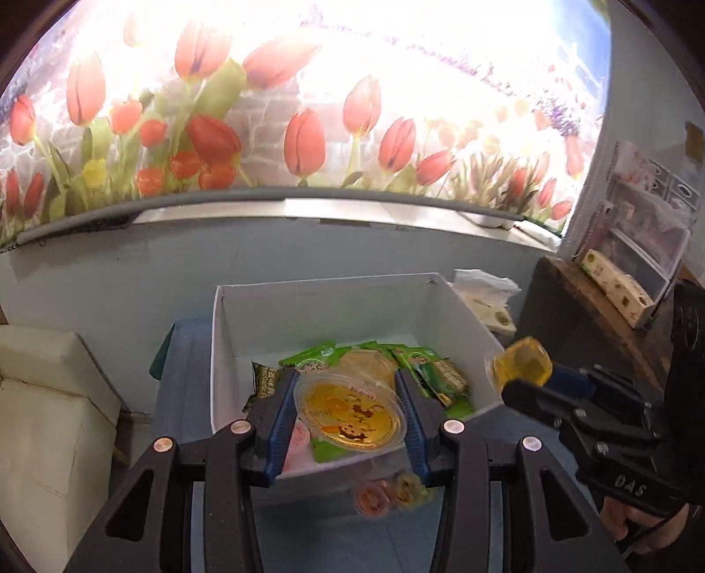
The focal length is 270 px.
Input: By how much does the camera's distance to the open white box located at x=309, y=300 exceed its distance to pixel x=224, y=439? Give it in millimeters.
Output: 250mm
Input: Please report the distance between the lens and the pink jelly cup located at x=375, y=500. Give it in millimeters.
Output: 210mm
Input: Please determine how far apart pixel x=416, y=350 and the open white box located at x=309, y=300 are. Give it in millimeters.
Output: 163mm
Input: Distance of pixel x=156, y=459 relative to the pink jelly cup located at x=375, y=500? Give it in millimeters.
Output: 225mm
Input: Which would the camera see as farther away: pixel x=340, y=477 or pixel x=311, y=360?
Output: pixel x=311, y=360
